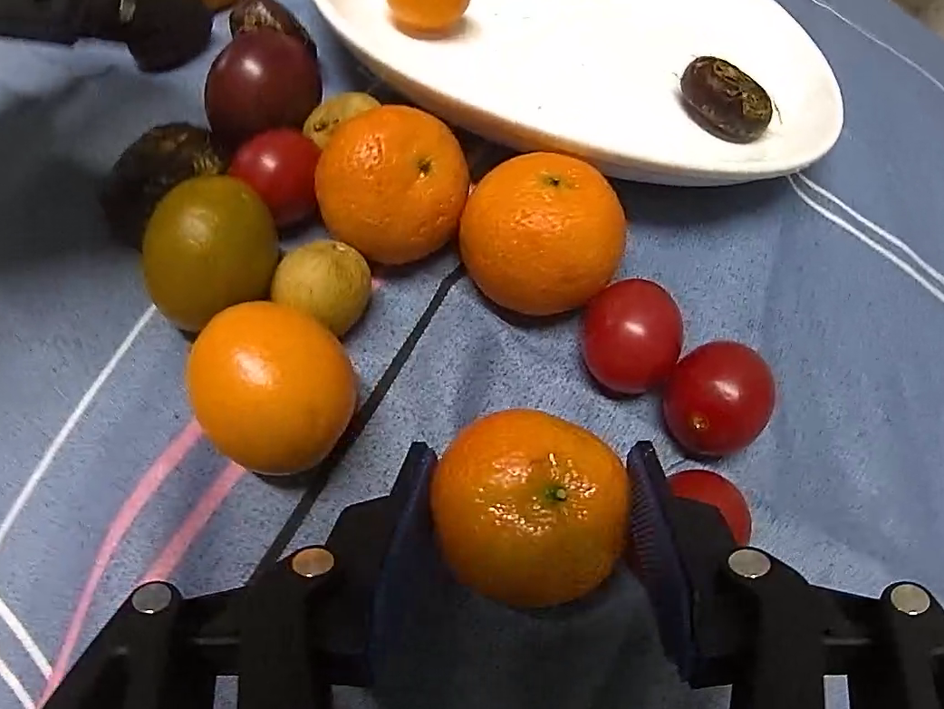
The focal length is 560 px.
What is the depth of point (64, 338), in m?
0.120
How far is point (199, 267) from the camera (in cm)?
11.3
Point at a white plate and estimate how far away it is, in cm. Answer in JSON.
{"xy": [582, 28], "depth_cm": 24.5}
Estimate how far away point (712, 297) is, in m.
0.179
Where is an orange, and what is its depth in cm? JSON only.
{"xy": [527, 494], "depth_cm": 10.1}
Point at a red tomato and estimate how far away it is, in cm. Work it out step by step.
Position in the image: (632, 318)
Endpoints: (631, 279), (631, 394)
Span in pixels = 394 - 279 = 115 px
True span ≈ 3.0 cm
Distance from the camera = focal length · true span / span in pixels = 560 · 3.0 / 115 = 14.6 cm
